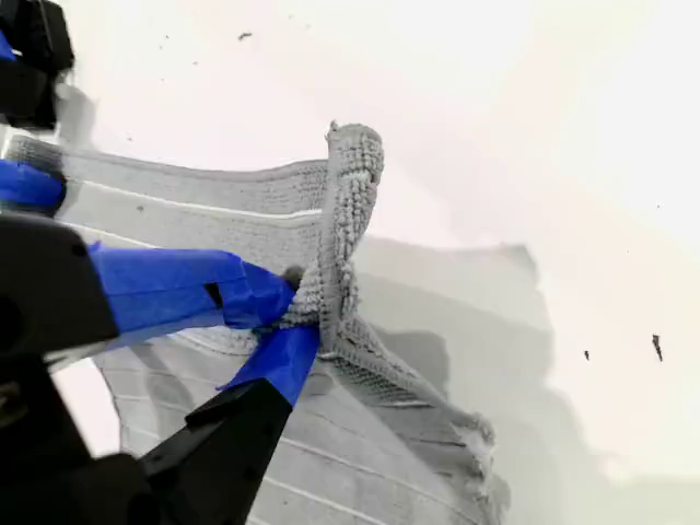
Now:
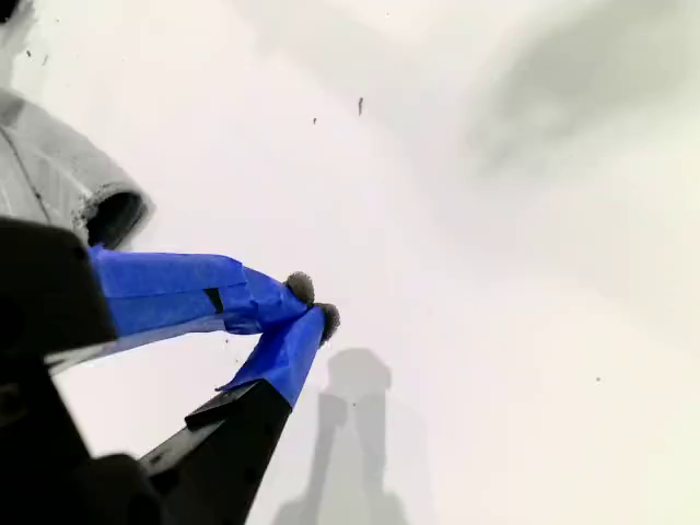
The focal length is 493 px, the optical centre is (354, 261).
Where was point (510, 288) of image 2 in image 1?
out of view
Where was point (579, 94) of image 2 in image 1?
out of view
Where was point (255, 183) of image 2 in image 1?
[513, 404]
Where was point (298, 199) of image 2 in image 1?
[583, 435]
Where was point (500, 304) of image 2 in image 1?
out of view
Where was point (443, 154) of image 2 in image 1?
out of view
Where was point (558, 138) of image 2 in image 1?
out of view
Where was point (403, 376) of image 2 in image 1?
out of view
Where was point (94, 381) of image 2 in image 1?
out of view
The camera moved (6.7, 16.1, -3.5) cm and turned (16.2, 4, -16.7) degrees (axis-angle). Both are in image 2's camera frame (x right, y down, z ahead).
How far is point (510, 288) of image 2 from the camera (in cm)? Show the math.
Match in image 1: out of view, so can't triangulate
Estimated depth ≈ 14.4 cm
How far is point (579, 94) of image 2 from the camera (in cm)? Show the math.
Match in image 1: out of view, so can't triangulate
Estimated depth ≈ 15.6 cm
